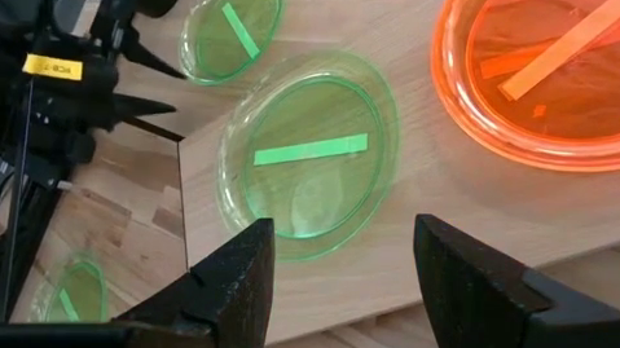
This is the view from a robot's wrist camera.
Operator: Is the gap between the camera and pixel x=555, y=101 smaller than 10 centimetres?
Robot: no
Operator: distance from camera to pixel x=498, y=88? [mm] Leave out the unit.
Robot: 246
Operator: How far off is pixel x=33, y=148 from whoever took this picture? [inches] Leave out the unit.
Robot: 22.1
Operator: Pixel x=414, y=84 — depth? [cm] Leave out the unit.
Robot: 27.9
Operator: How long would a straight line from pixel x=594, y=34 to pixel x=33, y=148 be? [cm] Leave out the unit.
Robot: 63.2
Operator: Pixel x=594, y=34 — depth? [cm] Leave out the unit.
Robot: 22.4
